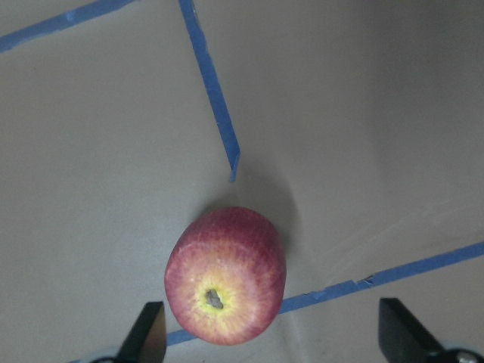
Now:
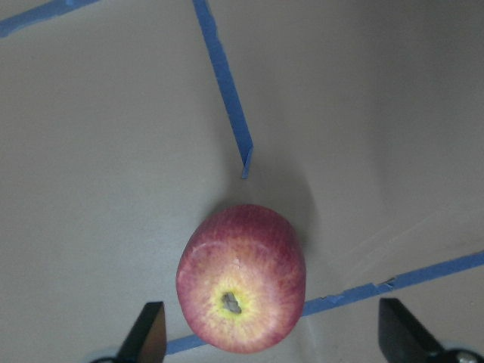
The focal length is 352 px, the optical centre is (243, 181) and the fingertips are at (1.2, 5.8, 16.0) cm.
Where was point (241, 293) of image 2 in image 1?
[223, 290]
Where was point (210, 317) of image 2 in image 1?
[195, 311]
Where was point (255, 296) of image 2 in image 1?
[236, 293]
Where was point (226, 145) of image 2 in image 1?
[215, 151]
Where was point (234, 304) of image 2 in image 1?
[216, 300]
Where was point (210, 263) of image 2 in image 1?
[194, 262]
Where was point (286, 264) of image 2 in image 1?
[264, 264]
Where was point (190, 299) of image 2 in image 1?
[176, 295]
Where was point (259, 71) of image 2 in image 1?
[246, 82]
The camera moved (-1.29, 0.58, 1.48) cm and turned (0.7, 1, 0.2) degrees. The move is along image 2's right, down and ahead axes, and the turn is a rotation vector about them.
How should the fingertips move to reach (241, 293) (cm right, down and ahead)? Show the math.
Same point in image 1: (223, 290)
Lens distortion: small
Without the rotation = (223, 290) rotated by (-0.7, -1, -0.2) degrees = (217, 295)
Shift in x = 217 − 241 = -24 px
Pixels from centre = 217 − 243 = -26 px
Depth = (focal length × move right − pixels from centre × move ahead) ÷ shift = (352 × (-1.29) − (-26) × 1.48) ÷ (-24) = (-454.08 − (-38.48)) ÷ (-24) = -415.6 ÷ (-24) = 17.3 cm
Right of the camera = (x − centre x) × depth ÷ focal length = (241 − 243) × 17.3 ÷ 352 = -0.1 cm
Down from the camera = (y − centre y) × depth ÷ focal length = (293 − 181) × 17.3 ÷ 352 = 5.5 cm
Offset = (right, down, depth) − fingertips = (-0.1, 5.5, 17.3) − (1.2, 5.8, 16.0) = (-1.3, -0.3, 1.3) cm
Between the fingers? maybe
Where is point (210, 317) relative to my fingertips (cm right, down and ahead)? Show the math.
Same point in image 1: (195, 311)
Lens distortion: small
Without the rotation = (195, 311) rotated by (-0.7, -1, -0.2) degrees = (189, 316)
Shift in x = 189 − 210 = -21 px
Pixels from centre = 189 − 243 = -54 px
Depth = (focal length × move right − pixels from centre × move ahead) ÷ shift = (352 × (-1.29) − (-54) × 1.48) ÷ (-21) = (-454.08 − (-79.92)) ÷ (-21) = -374.16 ÷ (-21) = 17.8 cm
Right of the camera = (x − centre x) × depth ÷ focal length = (210 − 243) × 17.8 ÷ 352 = -1.7 cm
Down from the camera = (y − centre y) × depth ÷ focal length = (317 − 181) × 17.8 ÷ 352 = 6.9 cm
Offset = (right, down, depth) − fingertips = (-1.7, 6.9, 17.8) − (1.2, 5.8, 16.0) = (-2.9, 1.1, 1.8) cm
Between the fingers? no
